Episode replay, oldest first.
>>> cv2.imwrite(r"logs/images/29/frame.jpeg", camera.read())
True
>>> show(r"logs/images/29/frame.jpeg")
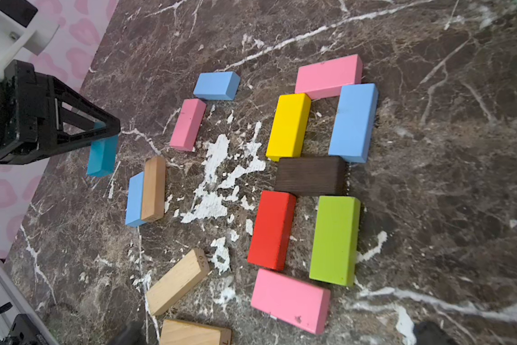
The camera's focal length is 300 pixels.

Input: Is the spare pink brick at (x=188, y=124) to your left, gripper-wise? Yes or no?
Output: Yes.
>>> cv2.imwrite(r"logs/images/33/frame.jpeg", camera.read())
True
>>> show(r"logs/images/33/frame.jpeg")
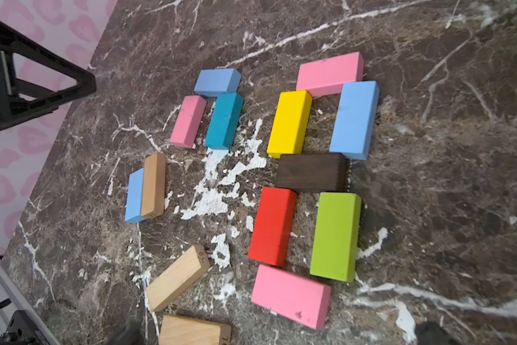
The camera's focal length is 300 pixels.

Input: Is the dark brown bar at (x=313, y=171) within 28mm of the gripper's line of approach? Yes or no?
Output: No.
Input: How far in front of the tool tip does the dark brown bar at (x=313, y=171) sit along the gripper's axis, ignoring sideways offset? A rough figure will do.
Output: About 167mm.
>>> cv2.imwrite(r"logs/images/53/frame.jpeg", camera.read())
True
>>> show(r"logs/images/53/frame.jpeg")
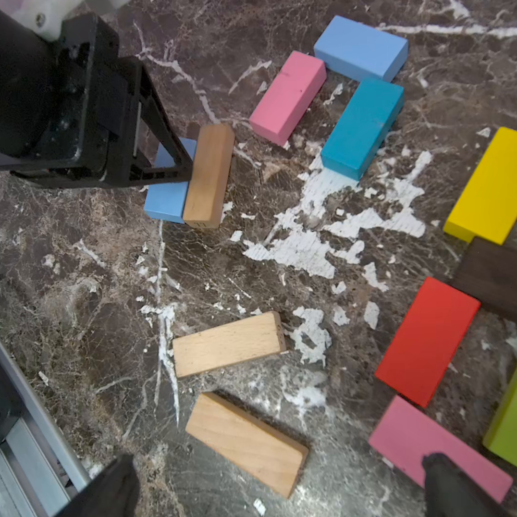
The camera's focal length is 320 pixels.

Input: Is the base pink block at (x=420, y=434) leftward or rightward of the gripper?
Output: Right.
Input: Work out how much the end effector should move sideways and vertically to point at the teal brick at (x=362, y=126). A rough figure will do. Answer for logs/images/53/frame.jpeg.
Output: 53mm right and 82mm up.
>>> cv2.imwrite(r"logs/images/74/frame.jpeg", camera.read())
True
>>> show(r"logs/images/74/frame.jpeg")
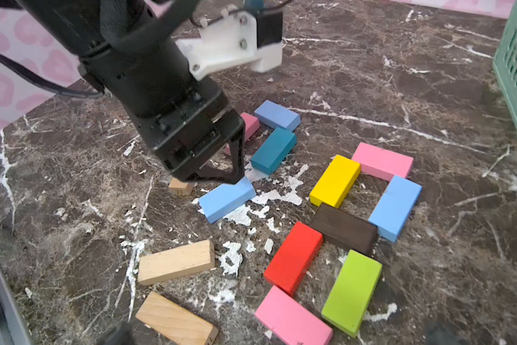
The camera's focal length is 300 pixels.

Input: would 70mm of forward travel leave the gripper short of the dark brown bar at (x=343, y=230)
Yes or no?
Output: Yes.
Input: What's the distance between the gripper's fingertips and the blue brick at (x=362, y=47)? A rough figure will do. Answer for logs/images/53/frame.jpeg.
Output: About 253mm.
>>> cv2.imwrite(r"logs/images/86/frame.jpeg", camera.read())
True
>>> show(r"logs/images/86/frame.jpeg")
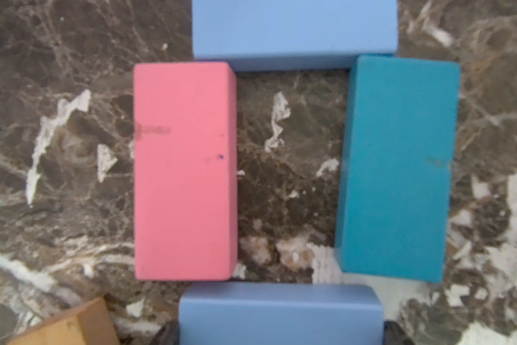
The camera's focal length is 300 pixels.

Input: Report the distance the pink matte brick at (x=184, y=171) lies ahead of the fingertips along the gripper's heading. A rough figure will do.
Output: About 17mm.
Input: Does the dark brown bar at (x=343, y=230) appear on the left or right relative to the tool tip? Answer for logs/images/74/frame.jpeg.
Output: Right.
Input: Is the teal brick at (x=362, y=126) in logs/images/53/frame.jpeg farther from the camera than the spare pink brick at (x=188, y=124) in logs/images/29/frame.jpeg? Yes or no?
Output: No.
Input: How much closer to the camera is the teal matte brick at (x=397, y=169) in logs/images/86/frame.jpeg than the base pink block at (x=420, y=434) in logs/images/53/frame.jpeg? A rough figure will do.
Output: 77mm.
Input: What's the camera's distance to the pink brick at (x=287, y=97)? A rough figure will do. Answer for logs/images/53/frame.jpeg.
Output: About 236mm.
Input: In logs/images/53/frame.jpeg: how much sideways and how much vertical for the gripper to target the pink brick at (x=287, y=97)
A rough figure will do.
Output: 4mm right and 99mm up.
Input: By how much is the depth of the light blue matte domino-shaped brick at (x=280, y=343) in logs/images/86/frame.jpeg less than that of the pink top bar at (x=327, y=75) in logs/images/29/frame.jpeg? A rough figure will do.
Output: 192mm.
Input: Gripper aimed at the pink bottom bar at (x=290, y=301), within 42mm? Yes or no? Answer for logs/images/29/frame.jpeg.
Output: No.
